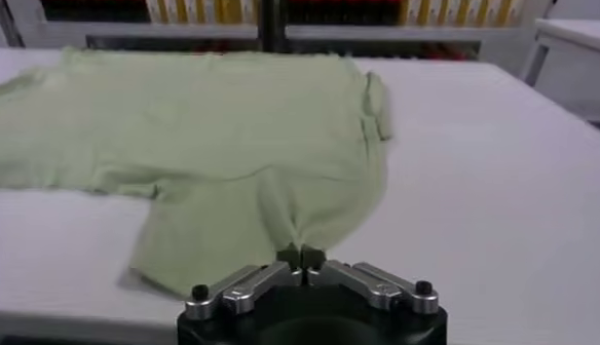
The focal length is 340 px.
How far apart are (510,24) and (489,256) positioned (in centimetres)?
134.7

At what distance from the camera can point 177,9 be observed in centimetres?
128.7

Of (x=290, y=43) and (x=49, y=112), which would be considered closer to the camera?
(x=49, y=112)

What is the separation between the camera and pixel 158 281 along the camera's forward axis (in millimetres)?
216

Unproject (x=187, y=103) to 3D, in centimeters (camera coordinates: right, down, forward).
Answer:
(-15.4, -9.5, 46.5)

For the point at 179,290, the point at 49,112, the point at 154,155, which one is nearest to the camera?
the point at 179,290

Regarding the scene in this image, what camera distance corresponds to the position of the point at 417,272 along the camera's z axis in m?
0.23

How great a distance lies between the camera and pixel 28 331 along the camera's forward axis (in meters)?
0.20

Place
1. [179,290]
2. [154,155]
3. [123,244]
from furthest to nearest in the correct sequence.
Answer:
[154,155] → [123,244] → [179,290]

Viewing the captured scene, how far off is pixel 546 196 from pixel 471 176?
0.06 meters

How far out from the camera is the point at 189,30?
129.0 cm

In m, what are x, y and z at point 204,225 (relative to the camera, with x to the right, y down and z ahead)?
(-0.075, 0.041, 0.264)

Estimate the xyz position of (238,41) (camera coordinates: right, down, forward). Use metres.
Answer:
(-0.270, -0.575, 1.504)

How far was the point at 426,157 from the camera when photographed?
0.36 meters

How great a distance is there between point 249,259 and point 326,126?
0.22 metres

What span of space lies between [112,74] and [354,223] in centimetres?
50.4

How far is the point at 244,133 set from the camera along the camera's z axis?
393 millimetres

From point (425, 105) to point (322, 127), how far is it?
0.17 meters

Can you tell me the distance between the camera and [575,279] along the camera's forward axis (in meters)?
0.23

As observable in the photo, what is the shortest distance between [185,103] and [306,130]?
0.595 ft

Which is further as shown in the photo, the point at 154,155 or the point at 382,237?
the point at 154,155

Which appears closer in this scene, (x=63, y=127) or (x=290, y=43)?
(x=63, y=127)

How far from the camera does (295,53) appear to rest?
1.54 m
